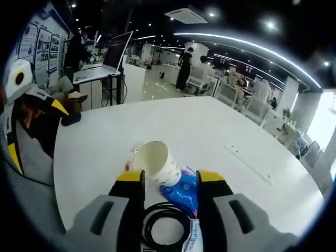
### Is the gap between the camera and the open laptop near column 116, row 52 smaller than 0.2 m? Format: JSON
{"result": false}

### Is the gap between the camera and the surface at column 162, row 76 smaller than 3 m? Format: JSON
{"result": false}

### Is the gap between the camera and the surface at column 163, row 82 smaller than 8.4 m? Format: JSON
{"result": true}

